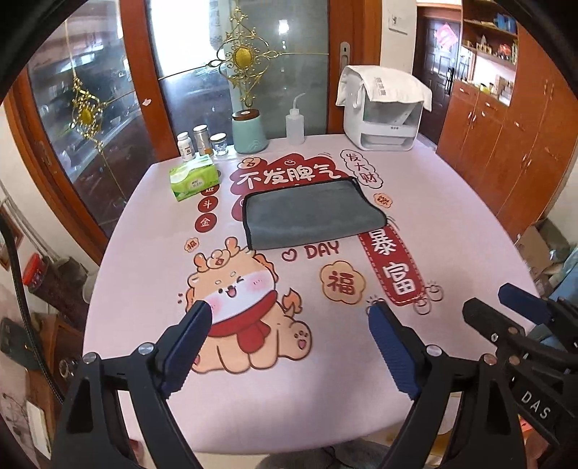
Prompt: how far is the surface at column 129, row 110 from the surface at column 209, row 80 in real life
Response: About 1635 millimeters

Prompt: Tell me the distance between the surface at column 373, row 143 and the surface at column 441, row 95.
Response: About 2676 millimeters

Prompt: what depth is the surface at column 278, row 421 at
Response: About 248 millimeters

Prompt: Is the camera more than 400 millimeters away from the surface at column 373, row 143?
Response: Yes

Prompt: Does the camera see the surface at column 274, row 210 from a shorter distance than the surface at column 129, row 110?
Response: Yes

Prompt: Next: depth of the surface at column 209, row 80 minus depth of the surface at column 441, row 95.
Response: About -1328 millimeters

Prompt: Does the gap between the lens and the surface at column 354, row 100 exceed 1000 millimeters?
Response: No

